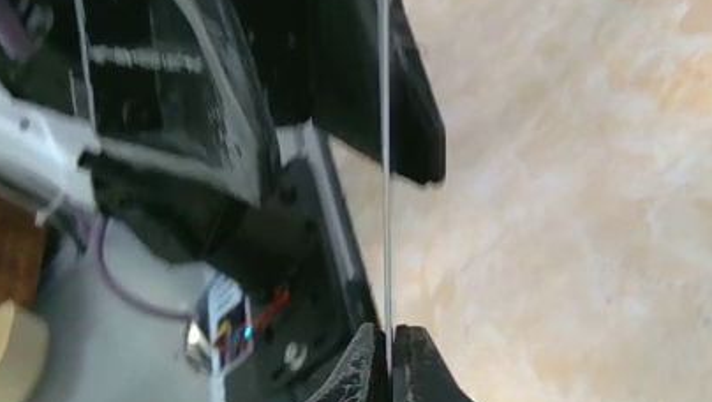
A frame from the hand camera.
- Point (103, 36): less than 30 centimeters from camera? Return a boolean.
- True
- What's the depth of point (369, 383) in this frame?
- It's 10.8 centimeters away.
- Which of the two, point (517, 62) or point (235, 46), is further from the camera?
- Point (517, 62) is farther.
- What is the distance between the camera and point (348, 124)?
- 17.9 centimeters or so.
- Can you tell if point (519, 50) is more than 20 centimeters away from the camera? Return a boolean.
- True
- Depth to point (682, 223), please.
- I'd say 33.4 centimeters.
